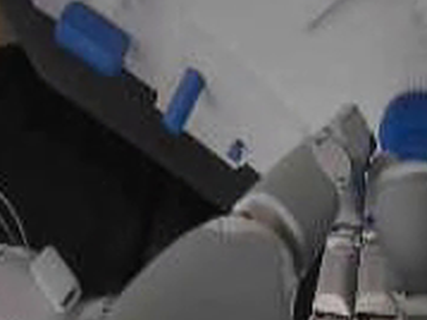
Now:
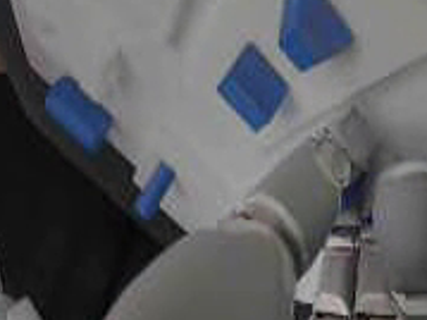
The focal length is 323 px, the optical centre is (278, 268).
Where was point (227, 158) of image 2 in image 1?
[267, 45]
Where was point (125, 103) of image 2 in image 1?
[144, 13]
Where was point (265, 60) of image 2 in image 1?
out of view
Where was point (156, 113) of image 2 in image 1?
[181, 11]
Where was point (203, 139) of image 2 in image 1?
[239, 27]
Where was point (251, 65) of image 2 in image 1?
out of view
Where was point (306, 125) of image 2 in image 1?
out of view
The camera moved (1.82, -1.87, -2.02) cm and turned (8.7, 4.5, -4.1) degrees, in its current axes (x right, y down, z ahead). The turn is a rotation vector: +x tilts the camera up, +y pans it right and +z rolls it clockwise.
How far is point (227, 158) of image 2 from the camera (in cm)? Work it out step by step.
In image 1: (267, 45)
Lens distortion: too large to triangulate
Estimated depth ≈ 19.2 cm
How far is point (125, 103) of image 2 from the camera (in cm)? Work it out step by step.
In image 1: (144, 13)
Lens distortion: too large to triangulate
Estimated depth ≈ 21.6 cm
